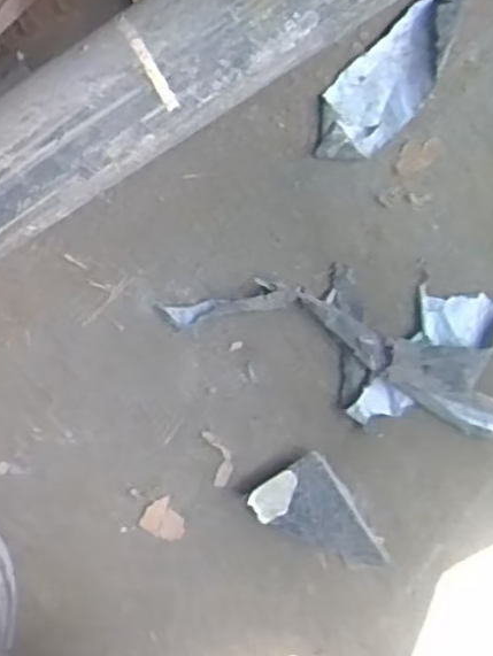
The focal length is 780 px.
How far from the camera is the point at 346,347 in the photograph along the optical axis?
0.51 meters

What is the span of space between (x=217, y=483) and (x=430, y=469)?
0.465 ft

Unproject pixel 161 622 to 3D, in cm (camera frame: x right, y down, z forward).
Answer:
(-5.9, 20.4, 53.3)

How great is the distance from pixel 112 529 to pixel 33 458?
0.07 metres

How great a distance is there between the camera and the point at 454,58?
1.601 ft

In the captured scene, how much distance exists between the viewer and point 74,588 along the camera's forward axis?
532 mm

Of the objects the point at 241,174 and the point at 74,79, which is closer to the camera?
the point at 74,79

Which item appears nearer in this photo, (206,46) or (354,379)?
(206,46)

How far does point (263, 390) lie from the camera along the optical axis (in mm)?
514

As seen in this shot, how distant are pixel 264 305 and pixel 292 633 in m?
0.23

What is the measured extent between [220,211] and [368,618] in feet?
0.97

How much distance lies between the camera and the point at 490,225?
0.50m

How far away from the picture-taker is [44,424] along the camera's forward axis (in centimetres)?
51.5

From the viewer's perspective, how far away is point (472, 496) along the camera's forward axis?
1.680ft

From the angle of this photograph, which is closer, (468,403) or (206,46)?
(206,46)

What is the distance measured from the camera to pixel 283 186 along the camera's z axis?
1.618ft

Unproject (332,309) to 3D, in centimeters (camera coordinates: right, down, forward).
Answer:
(5.6, -1.2, 50.0)

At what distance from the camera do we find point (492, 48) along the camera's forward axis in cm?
48.6

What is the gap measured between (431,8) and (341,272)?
167mm

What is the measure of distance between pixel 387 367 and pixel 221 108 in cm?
26.1

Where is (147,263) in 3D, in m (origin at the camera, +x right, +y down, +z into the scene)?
(-0.064, -0.041, 0.500)
